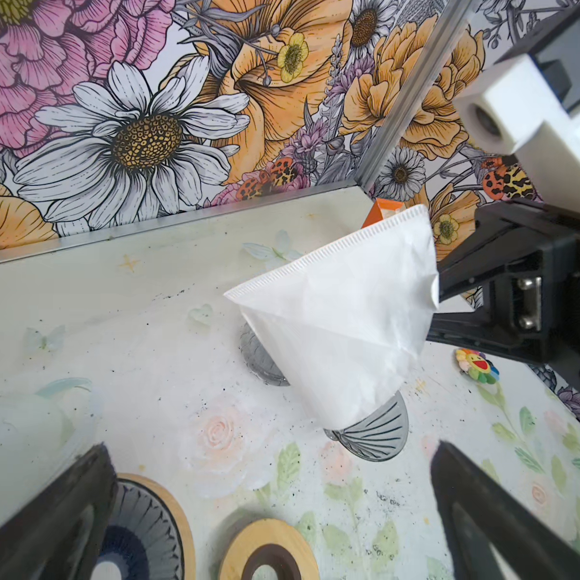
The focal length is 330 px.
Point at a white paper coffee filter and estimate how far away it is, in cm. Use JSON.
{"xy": [339, 312], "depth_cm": 18.0}
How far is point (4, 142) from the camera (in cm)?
38.1
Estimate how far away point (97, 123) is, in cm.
42.1
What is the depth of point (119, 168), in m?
0.483
